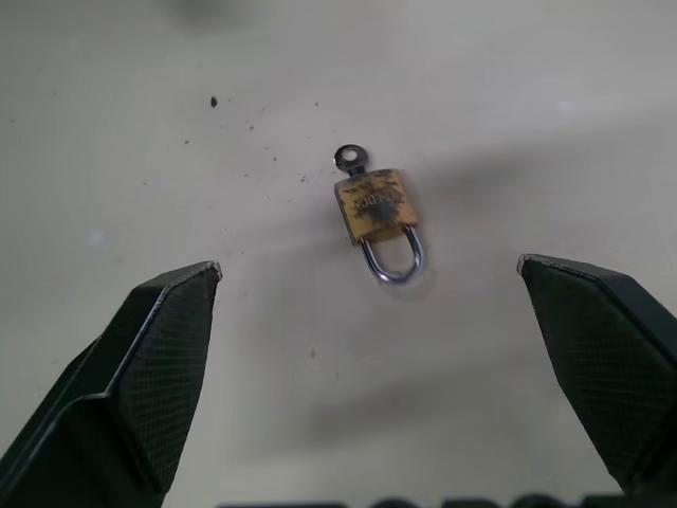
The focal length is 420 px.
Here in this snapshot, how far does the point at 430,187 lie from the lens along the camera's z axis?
0.499 ft

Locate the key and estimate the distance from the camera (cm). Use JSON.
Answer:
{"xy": [351, 161], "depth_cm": 15.6}

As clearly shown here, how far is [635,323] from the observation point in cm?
6.5

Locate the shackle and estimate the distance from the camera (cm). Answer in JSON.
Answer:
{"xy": [392, 257], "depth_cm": 14.3}

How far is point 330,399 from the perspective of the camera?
0.410 ft

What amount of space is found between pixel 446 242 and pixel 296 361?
0.064 m

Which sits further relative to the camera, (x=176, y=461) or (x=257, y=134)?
(x=257, y=134)

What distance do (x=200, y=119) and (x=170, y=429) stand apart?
0.424 feet

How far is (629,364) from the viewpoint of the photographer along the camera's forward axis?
0.214 ft

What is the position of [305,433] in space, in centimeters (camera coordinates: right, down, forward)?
(-0.8, 5.2, 11.9)

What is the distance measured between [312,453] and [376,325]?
4.2 cm

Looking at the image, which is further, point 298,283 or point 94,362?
point 298,283

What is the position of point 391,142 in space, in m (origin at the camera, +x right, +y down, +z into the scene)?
(0.023, -0.043, 0.160)

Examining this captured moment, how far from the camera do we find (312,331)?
0.133 meters

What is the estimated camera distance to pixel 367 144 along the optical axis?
16.0 cm

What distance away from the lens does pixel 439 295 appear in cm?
13.6

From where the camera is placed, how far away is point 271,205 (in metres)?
0.152

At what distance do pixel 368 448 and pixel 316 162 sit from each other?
0.100 m
